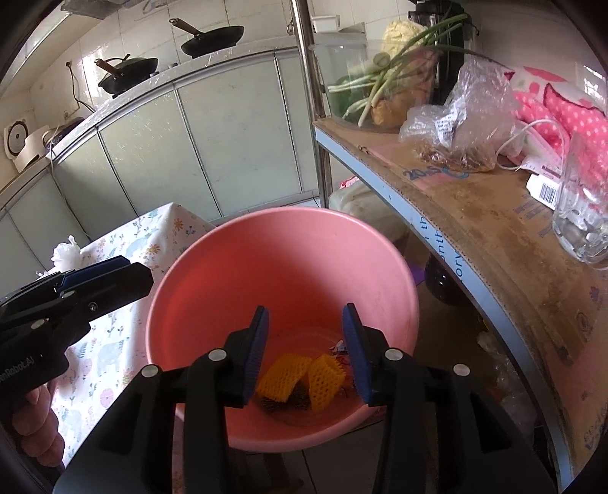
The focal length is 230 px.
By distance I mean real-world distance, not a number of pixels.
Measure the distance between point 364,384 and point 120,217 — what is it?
1.23m

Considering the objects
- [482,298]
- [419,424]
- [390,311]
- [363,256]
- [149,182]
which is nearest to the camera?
[419,424]

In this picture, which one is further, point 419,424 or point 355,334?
point 355,334

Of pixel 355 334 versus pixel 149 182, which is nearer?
pixel 355 334

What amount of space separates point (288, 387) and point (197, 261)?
0.20 metres

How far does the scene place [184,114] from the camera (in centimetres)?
70.1

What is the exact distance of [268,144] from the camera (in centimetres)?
88.9

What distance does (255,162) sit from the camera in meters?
0.93

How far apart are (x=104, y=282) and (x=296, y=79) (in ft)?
3.08

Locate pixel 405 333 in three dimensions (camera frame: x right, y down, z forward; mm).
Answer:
(65, 53, 136)

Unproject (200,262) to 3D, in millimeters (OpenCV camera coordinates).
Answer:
(-110, 12, 231)

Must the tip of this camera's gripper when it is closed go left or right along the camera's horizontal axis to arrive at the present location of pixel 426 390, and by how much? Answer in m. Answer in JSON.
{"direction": "right", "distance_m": 0.043}

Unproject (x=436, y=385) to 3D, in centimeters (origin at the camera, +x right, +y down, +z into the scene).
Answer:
(4.8, 4.8, 6.5)

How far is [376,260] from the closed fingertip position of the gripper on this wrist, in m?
0.10

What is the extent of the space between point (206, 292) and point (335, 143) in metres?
0.30

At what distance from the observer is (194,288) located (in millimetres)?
226

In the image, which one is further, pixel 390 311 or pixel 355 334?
pixel 390 311

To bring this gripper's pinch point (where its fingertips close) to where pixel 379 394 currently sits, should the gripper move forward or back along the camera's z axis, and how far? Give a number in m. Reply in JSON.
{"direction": "back", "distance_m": 0.065}

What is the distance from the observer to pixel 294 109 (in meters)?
0.81

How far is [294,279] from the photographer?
29.4cm

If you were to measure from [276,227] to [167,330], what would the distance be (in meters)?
0.16

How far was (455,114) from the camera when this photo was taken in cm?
15.6

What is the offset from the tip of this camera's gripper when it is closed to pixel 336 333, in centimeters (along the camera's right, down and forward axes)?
(4.7, 8.8, 20.8)

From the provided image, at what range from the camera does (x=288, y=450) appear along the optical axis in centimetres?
9.4

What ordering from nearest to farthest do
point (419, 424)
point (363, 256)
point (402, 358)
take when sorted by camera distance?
point (419, 424) < point (402, 358) < point (363, 256)

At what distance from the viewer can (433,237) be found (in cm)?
20.1

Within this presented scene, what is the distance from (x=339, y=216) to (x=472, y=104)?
0.17 metres
